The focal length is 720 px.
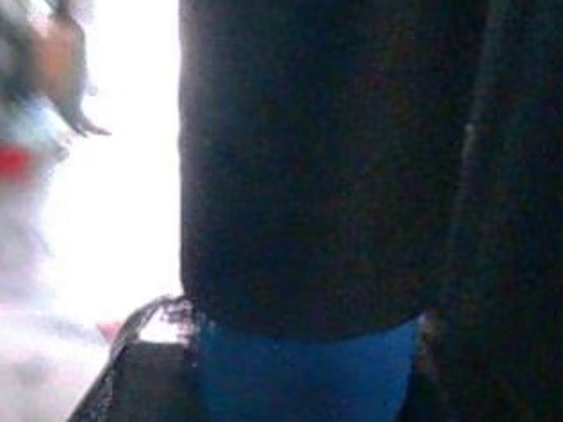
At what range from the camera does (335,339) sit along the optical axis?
0.204 feet

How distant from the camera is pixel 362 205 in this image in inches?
2.35

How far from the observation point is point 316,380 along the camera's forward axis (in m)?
0.063

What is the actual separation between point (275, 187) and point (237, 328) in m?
0.013

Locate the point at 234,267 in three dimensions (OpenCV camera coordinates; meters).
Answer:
(-0.004, 0.005, 0.062)

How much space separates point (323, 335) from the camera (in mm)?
62

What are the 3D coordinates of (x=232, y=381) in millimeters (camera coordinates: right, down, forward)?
(-4, 15, 64)

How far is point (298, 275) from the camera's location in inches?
2.37

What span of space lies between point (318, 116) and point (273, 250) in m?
0.011

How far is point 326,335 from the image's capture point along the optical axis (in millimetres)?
62

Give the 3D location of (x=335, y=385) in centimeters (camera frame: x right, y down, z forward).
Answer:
(0.5, 1.5, 6.4)

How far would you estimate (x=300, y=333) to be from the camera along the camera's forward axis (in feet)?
0.202

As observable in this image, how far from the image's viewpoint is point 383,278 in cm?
6.2

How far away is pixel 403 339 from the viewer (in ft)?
0.216
